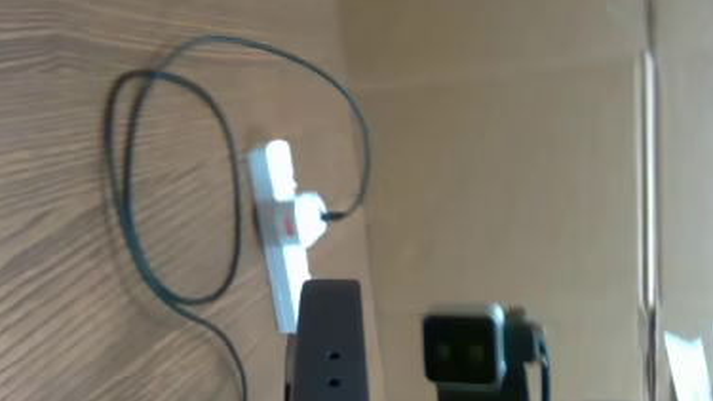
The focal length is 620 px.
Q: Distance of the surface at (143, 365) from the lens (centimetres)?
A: The surface at (143, 365) sits about 43.2 cm away.
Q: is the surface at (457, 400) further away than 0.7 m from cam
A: no
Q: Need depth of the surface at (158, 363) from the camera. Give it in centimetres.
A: 45.0 cm from the camera.
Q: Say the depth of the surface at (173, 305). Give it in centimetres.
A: Somewhere near 47.3 cm.
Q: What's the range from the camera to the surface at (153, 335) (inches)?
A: Maybe 17.5 in.
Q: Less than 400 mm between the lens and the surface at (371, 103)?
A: no
